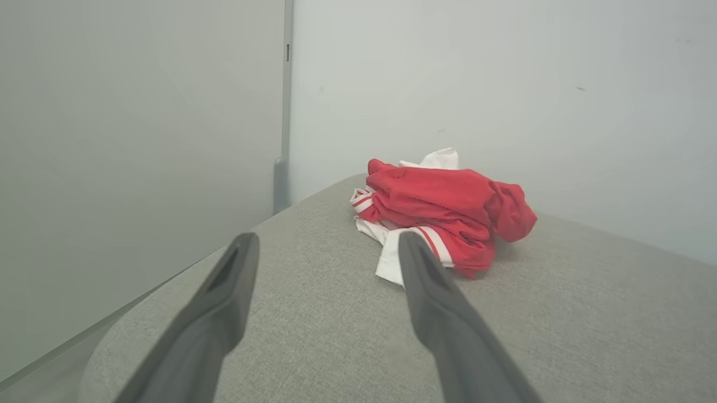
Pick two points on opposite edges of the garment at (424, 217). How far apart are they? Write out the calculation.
Actual span ≈ 17.6 cm
Opposite edges: (357, 228), (525, 202)
Span in pixels = √((525 - 357)² + (228 - 202)²) = 170 px
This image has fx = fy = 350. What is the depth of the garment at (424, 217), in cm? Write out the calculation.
Depth = focal length · actual span / span in pixels = 350 · 17.6 / 170 = 36.2 cm
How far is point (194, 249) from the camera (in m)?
0.772
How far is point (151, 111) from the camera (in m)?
0.584
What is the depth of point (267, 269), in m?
0.349
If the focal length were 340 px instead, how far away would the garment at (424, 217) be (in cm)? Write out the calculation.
Depth = focal length · actual span / span in pixels = 340 · 17.6 / 170 = 35.2 cm
